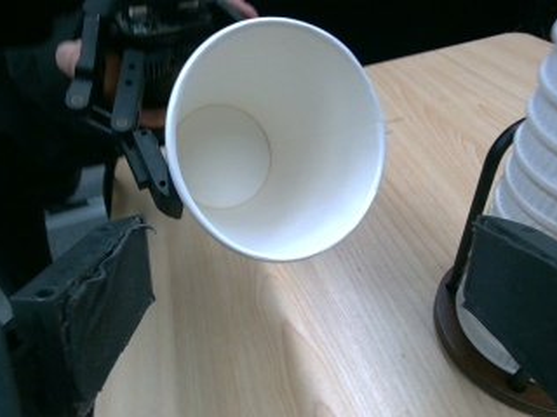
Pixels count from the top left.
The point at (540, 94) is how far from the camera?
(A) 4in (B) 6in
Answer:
(B)
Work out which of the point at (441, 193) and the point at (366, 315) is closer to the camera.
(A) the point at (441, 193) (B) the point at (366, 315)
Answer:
(B)
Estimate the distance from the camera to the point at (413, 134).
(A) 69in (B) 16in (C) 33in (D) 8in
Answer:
(B)
